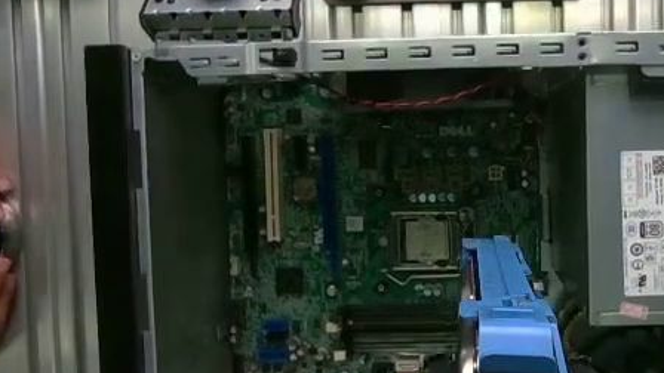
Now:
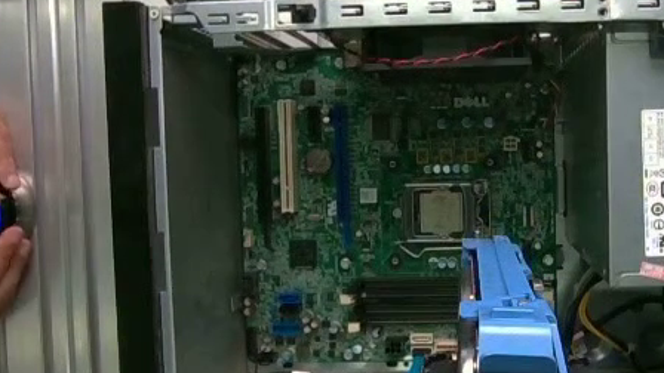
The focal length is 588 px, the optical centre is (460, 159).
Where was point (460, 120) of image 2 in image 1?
[445, 149]
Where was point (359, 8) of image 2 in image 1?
[340, 52]
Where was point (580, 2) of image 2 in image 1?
[559, 46]
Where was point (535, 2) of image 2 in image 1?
[515, 46]
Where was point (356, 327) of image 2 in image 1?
[342, 355]
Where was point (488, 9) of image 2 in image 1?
[467, 54]
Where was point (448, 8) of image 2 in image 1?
[427, 52]
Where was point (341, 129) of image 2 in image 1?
[327, 158]
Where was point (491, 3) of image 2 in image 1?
[470, 48]
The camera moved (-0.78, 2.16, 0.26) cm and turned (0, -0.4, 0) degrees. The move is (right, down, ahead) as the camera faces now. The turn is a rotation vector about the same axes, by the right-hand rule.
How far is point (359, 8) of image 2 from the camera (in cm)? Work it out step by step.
Same point in image 1: (340, 52)
Lens distortion: small
With the camera's turn undone = (340, 52) rotated by (0, 0.4, 0) degrees = (344, 52)
Disparity in y = 52 − 8 = 44 px
Pixels from centre = 52 − 159 = -107 px
Depth = (focal length × move down − pixels from centre × move ahead) ÷ disparity = (588 × 2.16 − (-107) × 0.26) ÷ 44 = (1270.08 − (-27.82)) ÷ 44 = 1297.9 ÷ 44 = 29.5 cm
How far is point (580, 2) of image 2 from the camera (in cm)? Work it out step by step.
Same point in image 1: (559, 46)
Lens distortion: small
With the camera's turn undone = (559, 46) rotated by (0, 0.4, 0) degrees = (563, 46)
Disparity in y = 46 − 2 = 44 px
Pixels from centre = 46 − 159 = -113 px
Depth = (focal length × move down − pixels from centre × move ahead) ÷ disparity = (588 × 2.16 − (-113) × 0.26) ÷ 44 = (1270.08 − (-29.38)) ÷ 44 = 1299.46 ÷ 44 = 29.5 cm
